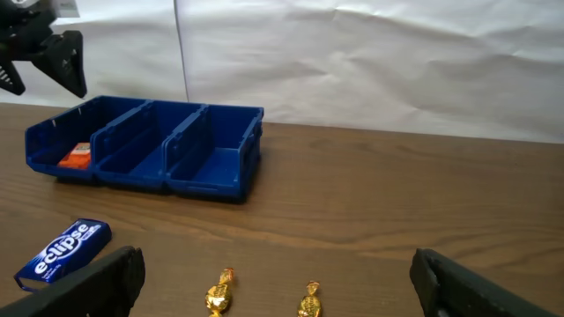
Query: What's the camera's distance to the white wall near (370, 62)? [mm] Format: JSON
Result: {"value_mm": 534}
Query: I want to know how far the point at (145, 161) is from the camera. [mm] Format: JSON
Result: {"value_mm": 463}
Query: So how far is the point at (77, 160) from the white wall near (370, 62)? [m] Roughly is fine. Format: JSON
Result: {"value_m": 0.51}
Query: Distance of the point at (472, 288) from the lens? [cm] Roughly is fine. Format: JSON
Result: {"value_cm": 7}
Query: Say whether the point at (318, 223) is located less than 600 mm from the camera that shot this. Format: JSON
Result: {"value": true}
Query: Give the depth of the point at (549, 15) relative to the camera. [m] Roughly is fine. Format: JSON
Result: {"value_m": 0.47}
